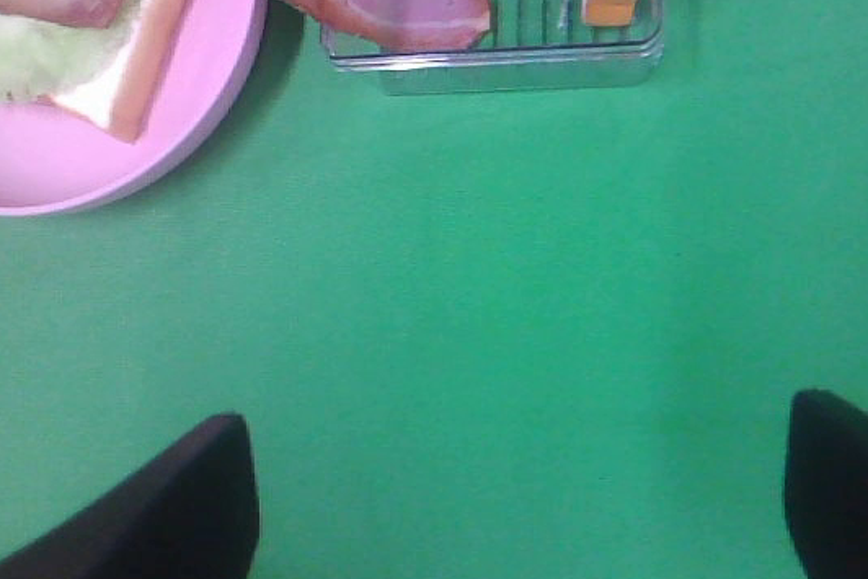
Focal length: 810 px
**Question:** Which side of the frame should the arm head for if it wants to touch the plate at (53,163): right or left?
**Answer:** Left

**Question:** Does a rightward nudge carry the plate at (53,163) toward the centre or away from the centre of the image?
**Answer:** Toward the centre

